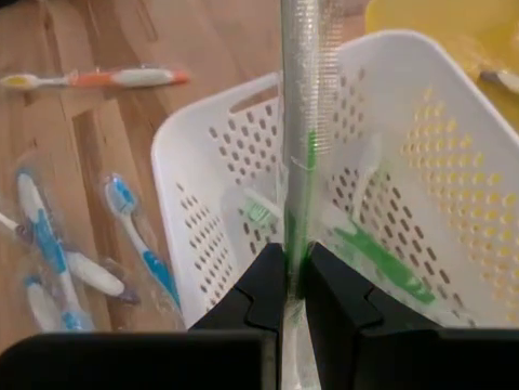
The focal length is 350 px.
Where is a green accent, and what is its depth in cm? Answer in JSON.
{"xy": [397, 271], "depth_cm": 20.2}
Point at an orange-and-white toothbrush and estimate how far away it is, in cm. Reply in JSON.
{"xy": [144, 76], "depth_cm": 31.1}
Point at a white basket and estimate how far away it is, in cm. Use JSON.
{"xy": [470, 215], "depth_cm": 18.9}
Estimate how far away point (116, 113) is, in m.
0.303
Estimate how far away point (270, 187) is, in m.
0.235
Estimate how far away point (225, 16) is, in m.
0.332
